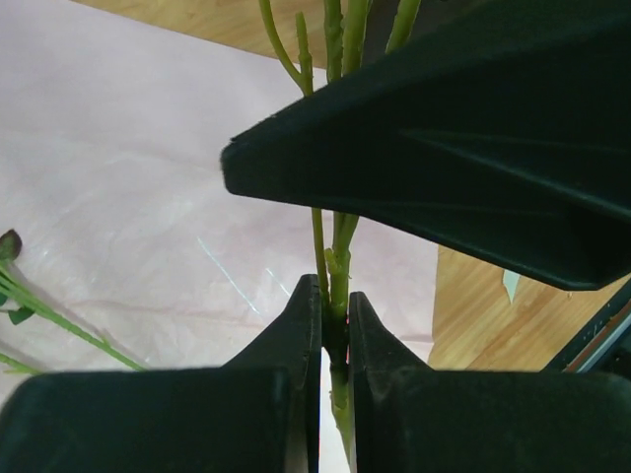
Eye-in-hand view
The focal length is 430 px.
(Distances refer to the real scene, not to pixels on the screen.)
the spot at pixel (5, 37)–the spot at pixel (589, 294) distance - 67.7 cm.
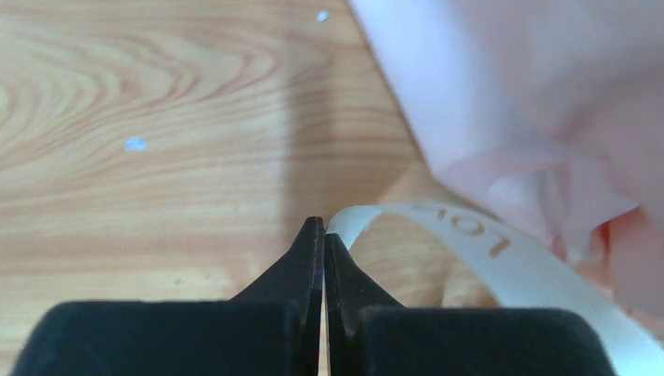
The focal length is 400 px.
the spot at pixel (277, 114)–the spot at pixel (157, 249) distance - 7.8 cm.
